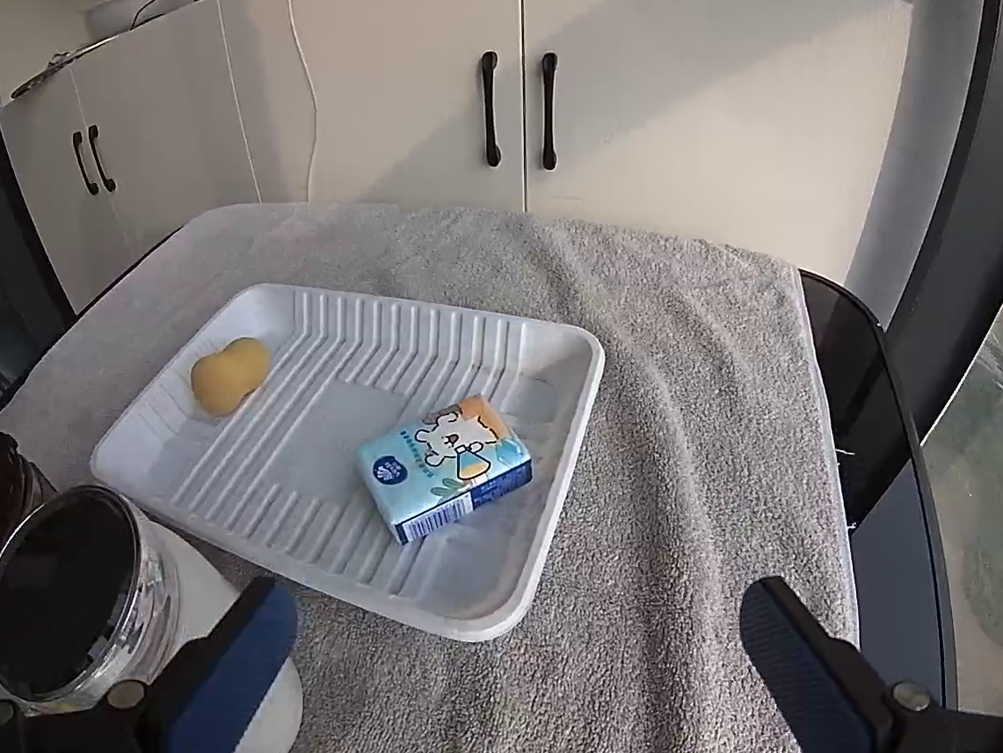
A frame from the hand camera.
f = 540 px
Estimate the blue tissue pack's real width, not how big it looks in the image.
0.074m.
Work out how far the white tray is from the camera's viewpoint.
0.282m.
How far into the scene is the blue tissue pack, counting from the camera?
0.249m.
